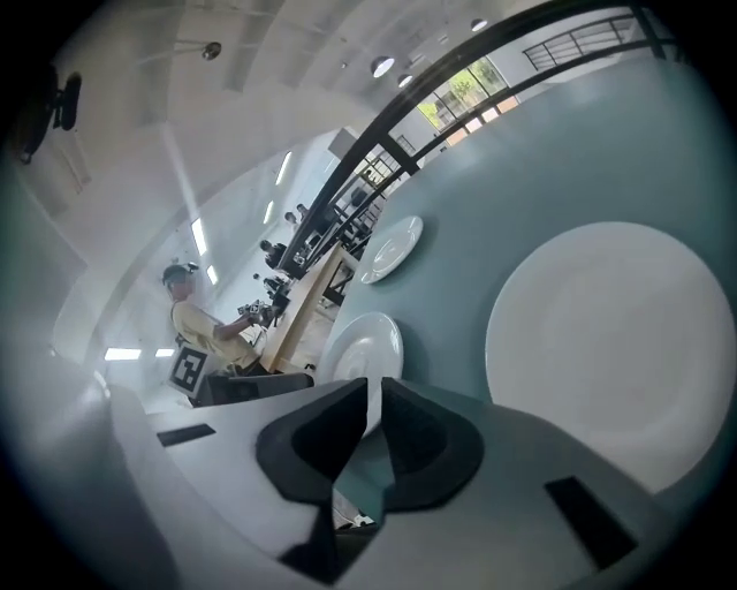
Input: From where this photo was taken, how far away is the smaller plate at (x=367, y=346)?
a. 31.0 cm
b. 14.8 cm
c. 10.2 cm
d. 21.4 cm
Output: d
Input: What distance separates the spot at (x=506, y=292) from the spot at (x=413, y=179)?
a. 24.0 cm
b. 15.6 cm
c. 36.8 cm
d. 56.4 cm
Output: d
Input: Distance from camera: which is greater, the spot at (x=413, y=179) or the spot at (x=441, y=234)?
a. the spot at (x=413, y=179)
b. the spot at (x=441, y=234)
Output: a
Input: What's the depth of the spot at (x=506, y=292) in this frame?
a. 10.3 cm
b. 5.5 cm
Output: a
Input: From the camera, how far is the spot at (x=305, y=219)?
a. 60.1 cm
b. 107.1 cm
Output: b
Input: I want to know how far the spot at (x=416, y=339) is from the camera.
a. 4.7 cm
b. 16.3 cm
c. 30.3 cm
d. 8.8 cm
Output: b
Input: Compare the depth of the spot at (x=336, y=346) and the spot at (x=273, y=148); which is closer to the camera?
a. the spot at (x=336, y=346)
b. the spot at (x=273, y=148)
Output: a
